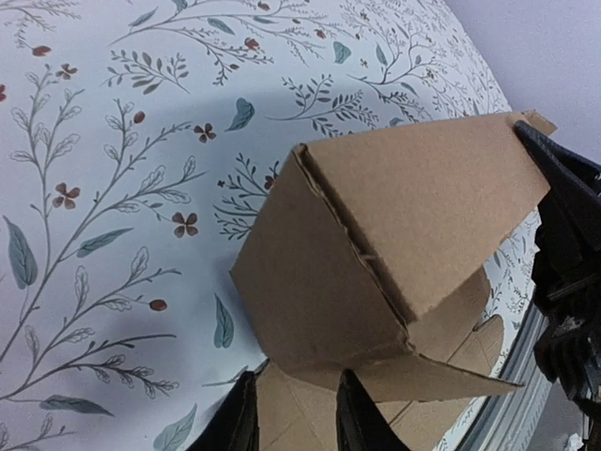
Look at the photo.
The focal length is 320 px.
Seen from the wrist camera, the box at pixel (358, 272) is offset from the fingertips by 14 mm right.
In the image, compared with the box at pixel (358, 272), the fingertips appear lower.
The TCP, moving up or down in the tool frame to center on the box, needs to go 46 mm up.
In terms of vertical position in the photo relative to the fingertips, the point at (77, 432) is further down.
